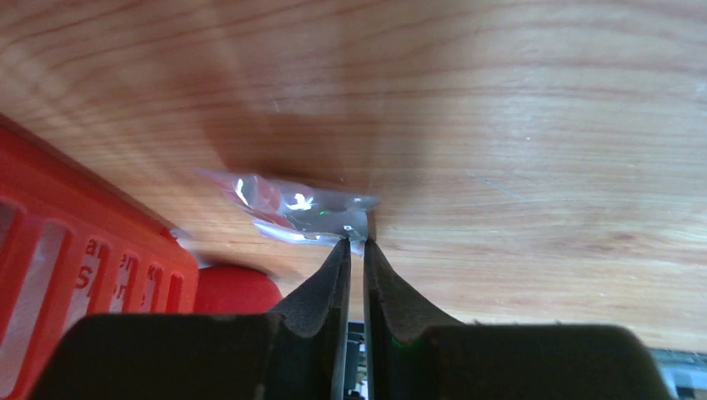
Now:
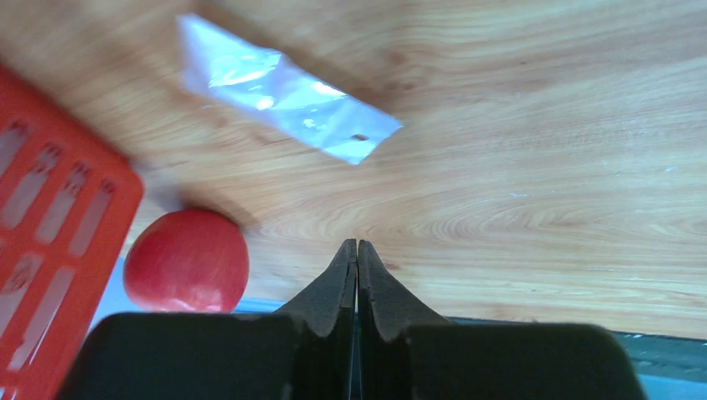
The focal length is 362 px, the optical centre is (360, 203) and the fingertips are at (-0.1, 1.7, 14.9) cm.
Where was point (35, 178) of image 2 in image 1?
[121, 284]
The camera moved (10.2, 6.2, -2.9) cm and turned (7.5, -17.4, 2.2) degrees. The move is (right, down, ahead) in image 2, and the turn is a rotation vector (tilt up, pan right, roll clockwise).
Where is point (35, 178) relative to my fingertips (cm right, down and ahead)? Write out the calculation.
Match in image 1: (121, 284)
Lens distortion: small
Corrected for the turn = (121, 284) rotated by (-7.5, 17.4, -2.2) degrees = (254, 328)
Disparity in x = 254 − 35 = 219 px
Pixels from centre = 254 − 360 = -106 px
Depth = (focal length × move right − pixels from centre × move ahead) / disparity = (362 × 10.2 − (-106) × (-2.9)) / 219 = (3692.4 − 307.4) / 219 = 3385 / 219 = 15.5 cm
Right of the camera ≈ -14.1 cm
Down from the camera ≈ -1.1 cm
Offset = (right, down, depth) − fingertips = (-14.1, -1.1, 15.5) − (-0.1, 1.7, 14.9) = (-14.0, -2.8, 0.6) cm
Between the fingers? no
